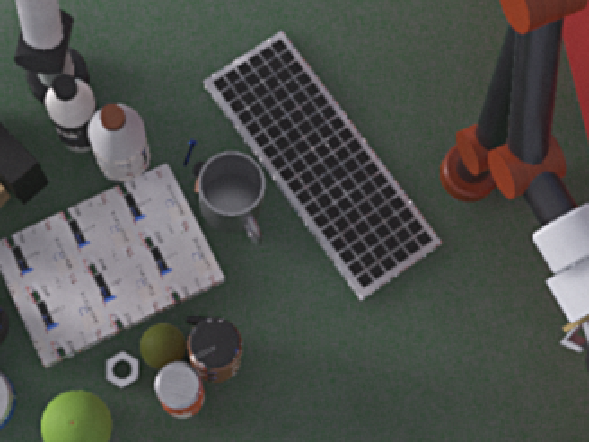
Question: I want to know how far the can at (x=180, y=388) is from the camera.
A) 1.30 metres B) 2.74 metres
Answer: A

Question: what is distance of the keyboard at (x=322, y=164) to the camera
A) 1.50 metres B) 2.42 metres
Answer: A

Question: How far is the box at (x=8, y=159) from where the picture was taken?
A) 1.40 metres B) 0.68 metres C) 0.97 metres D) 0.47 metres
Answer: A

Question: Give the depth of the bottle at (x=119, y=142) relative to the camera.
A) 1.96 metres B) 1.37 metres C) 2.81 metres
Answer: B

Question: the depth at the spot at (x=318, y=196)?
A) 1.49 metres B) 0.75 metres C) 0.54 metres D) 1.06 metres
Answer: A

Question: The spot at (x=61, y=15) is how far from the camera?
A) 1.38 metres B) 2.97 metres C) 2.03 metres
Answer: A

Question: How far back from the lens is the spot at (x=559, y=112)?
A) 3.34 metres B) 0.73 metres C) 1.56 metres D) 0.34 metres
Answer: C

